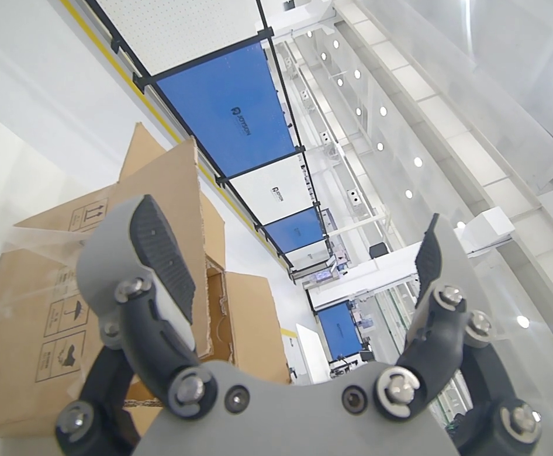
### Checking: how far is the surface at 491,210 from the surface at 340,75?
299.2 in

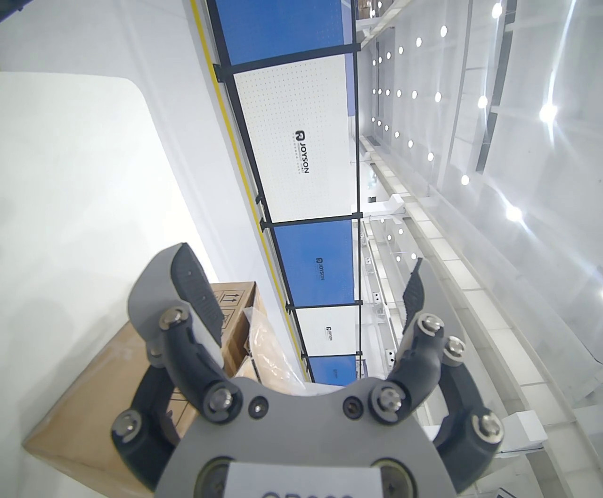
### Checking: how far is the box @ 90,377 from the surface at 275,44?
89.7 in

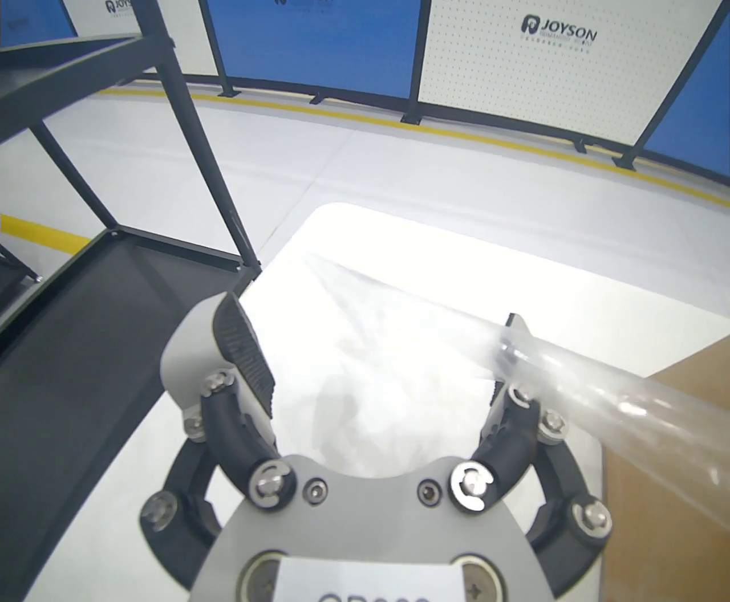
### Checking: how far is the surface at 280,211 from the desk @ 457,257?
45.7 in

